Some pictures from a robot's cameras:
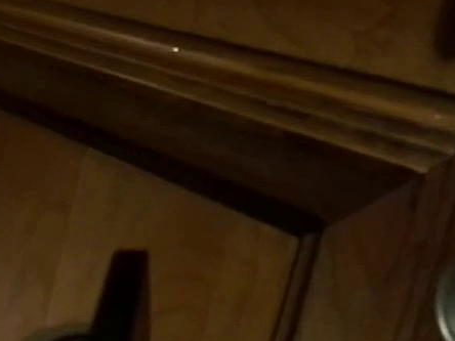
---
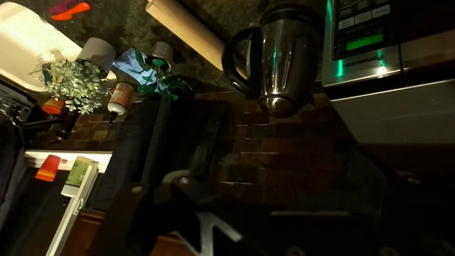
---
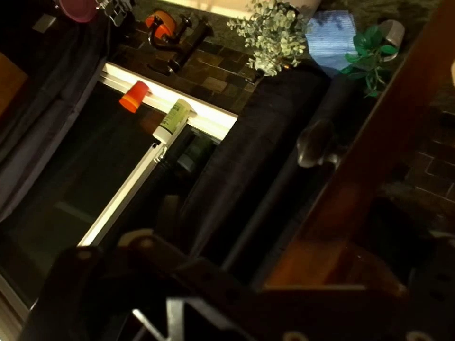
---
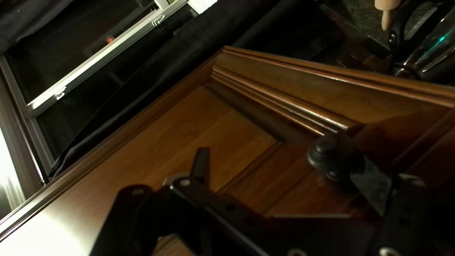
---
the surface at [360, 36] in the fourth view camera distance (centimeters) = 93
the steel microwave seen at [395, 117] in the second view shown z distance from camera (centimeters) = 34
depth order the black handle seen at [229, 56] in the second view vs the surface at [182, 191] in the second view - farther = black handle seen at [229, 56] in the second view
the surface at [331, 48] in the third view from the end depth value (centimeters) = 36
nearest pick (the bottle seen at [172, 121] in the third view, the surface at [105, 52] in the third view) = bottle seen at [172, 121] in the third view
